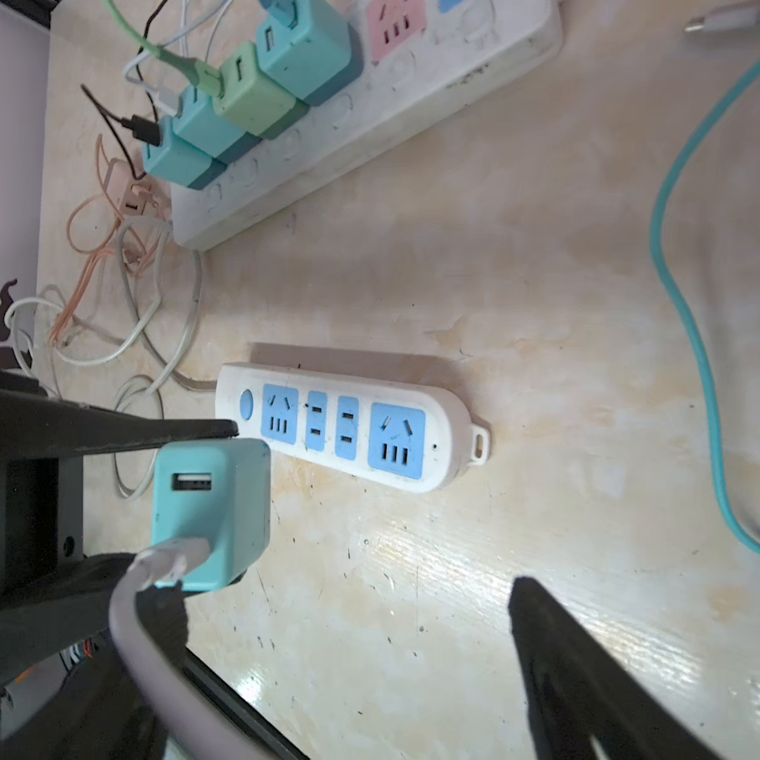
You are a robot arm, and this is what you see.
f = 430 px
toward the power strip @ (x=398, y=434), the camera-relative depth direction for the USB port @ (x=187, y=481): farther
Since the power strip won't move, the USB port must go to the right in the image to meet it.
